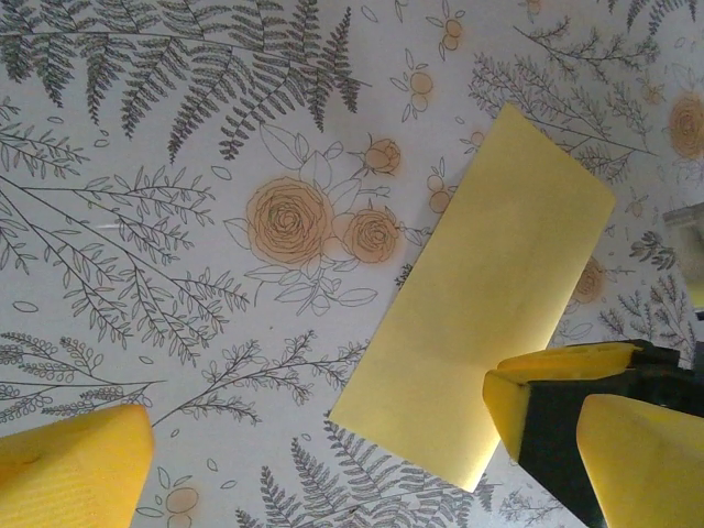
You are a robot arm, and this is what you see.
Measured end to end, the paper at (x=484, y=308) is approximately 198 mm.
